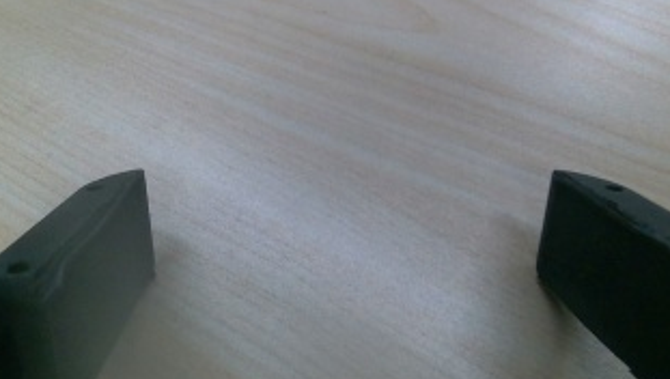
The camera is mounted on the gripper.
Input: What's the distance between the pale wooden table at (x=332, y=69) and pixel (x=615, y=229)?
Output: 3.1 inches
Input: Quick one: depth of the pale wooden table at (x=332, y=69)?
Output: 5.1 inches
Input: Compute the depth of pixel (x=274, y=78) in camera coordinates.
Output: 5.0 inches
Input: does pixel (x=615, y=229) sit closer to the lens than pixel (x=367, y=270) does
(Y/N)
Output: Y
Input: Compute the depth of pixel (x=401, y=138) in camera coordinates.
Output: 4.8 inches
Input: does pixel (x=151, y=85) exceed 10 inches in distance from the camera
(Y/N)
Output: N
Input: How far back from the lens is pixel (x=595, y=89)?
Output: 5.2 inches
